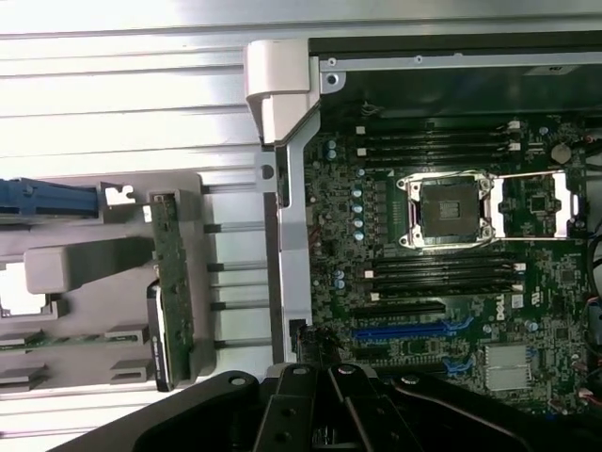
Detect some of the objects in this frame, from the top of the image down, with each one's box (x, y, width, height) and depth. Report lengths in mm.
- green computer motherboard: [305, 115, 283, 298]; 363 mm
- blue plastic part: [0, 178, 100, 40]; 236 mm
- green memory module: [147, 194, 46, 198]; 305 mm
- blue plastic part: [352, 316, 121, 25]; 362 mm
- blue plastic part: [442, 357, 32, 19]; 358 mm

